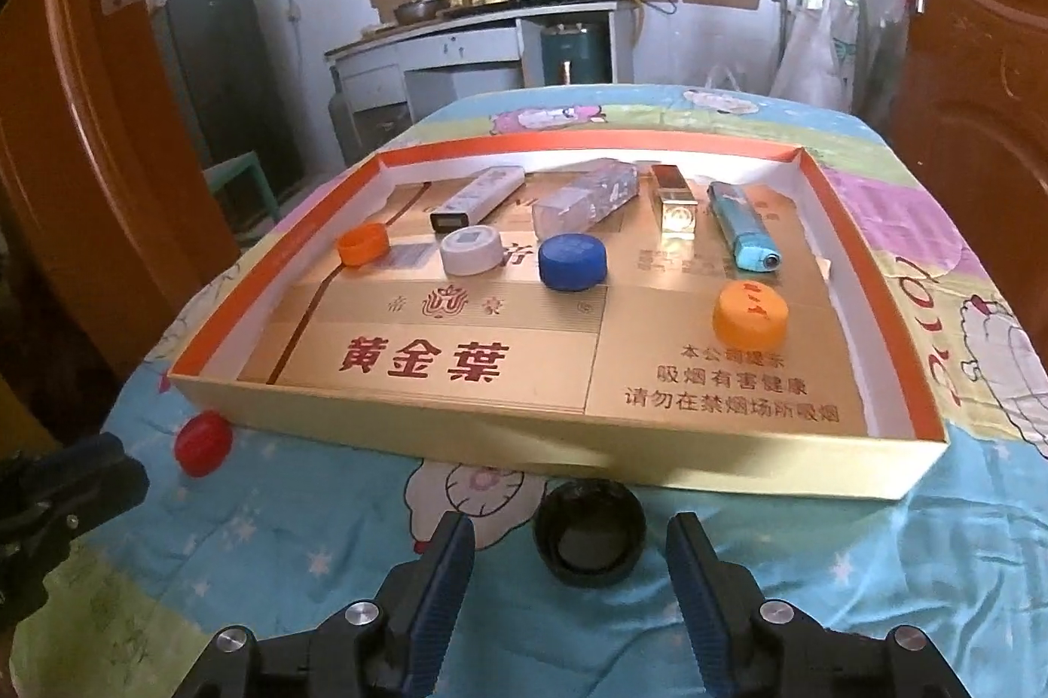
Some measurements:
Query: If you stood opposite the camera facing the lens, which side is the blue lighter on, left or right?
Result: left
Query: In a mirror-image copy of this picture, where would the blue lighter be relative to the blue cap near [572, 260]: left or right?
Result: left
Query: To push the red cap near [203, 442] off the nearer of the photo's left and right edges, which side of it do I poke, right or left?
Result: right
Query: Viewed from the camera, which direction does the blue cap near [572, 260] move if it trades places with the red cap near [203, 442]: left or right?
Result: left
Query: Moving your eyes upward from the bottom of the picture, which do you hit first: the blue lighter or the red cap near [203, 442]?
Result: the red cap
